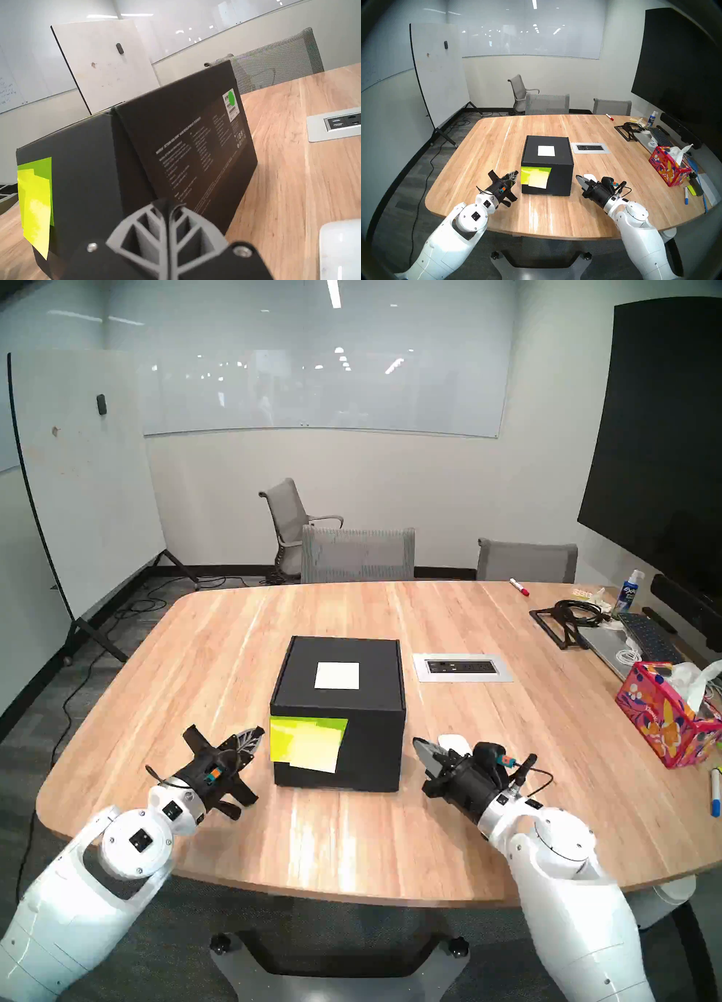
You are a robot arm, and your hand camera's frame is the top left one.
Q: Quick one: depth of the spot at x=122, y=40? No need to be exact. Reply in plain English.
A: The spot at x=122, y=40 sits 2511 mm from the camera.
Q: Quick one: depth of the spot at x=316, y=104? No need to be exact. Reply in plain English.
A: The spot at x=316, y=104 sits 461 mm from the camera.
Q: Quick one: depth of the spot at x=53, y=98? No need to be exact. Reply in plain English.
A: The spot at x=53, y=98 sits 1966 mm from the camera.
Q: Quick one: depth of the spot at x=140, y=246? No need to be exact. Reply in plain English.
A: The spot at x=140, y=246 sits 88 mm from the camera.
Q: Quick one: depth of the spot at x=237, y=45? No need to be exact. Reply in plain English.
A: The spot at x=237, y=45 sits 2474 mm from the camera.
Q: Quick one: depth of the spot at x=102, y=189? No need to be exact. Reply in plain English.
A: The spot at x=102, y=189 sits 130 mm from the camera.
